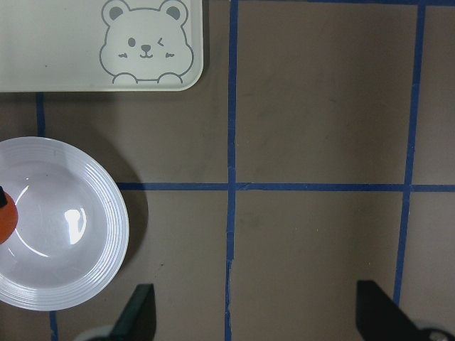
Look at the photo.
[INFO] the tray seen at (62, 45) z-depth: 16.0 inches.
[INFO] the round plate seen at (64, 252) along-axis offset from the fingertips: 10.7 inches.
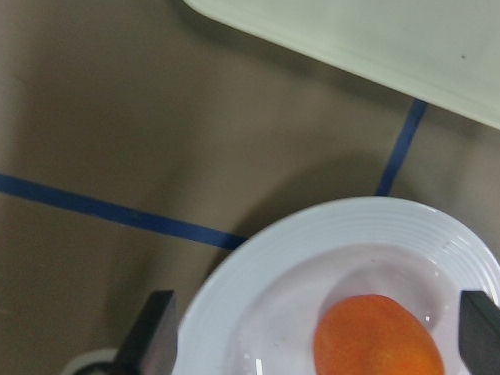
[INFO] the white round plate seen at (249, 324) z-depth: 10.7 inches.
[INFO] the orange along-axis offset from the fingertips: 3.4 inches.
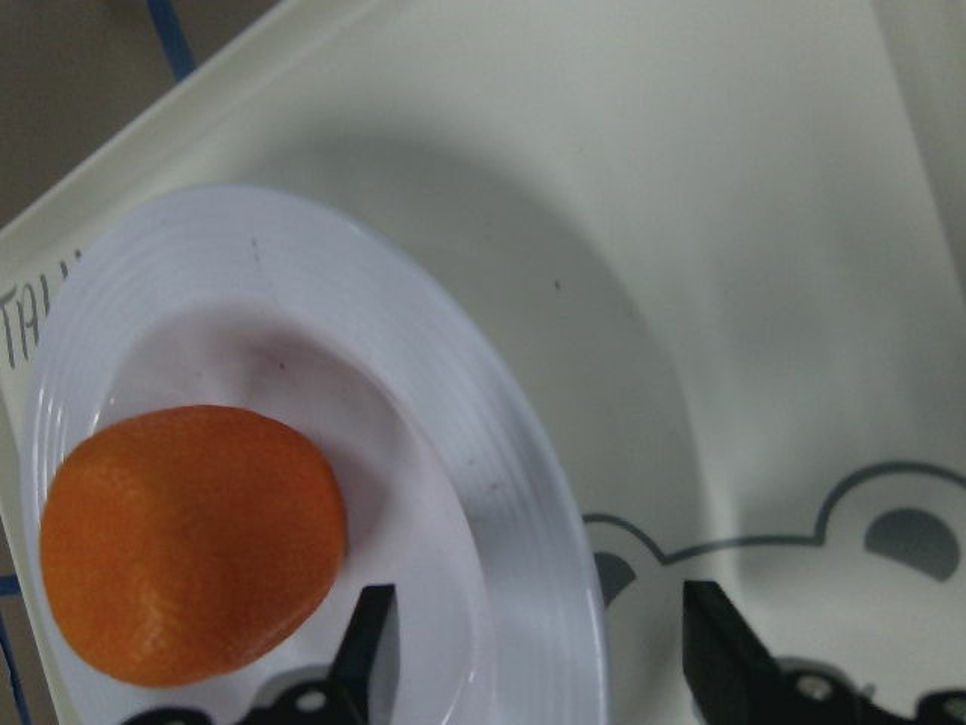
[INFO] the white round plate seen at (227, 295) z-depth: 7.6 inches.
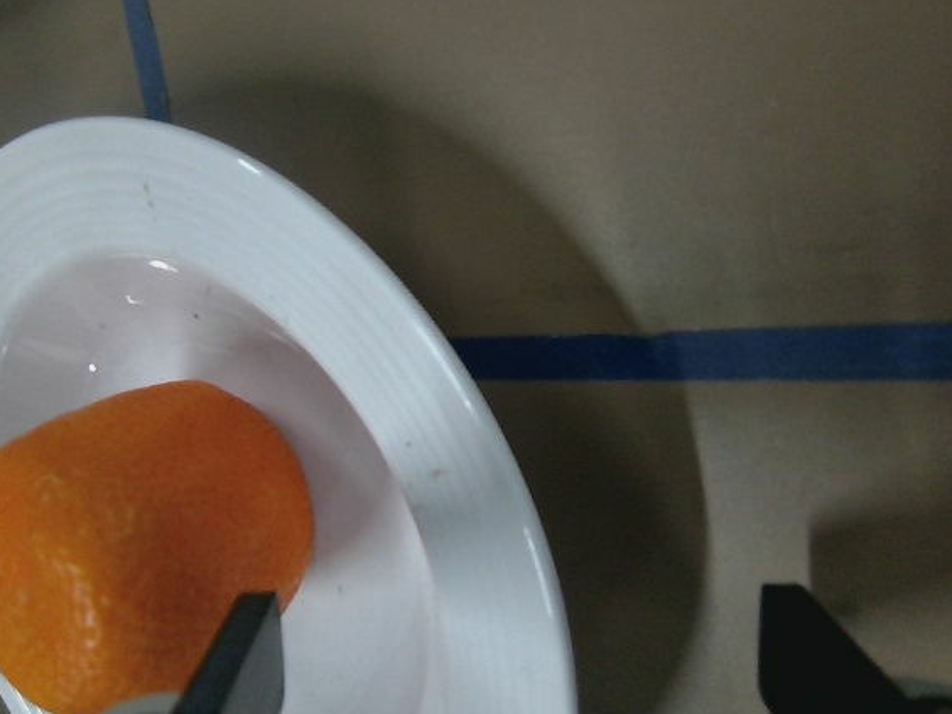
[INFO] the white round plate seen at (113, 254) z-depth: 7.4 inches.
